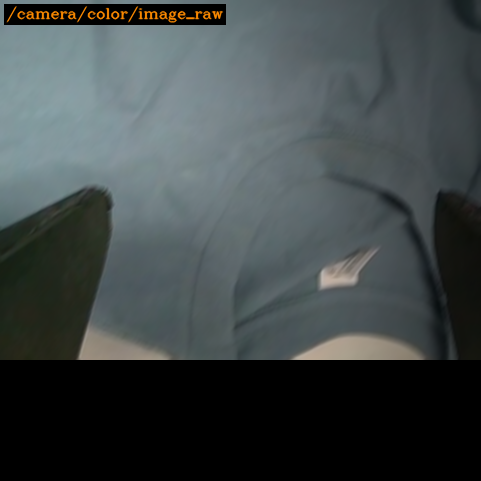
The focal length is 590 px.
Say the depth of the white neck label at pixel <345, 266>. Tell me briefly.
Measured from the camera, the white neck label at pixel <345, 266> is 31.6 centimeters away.
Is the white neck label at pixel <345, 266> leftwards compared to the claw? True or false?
false
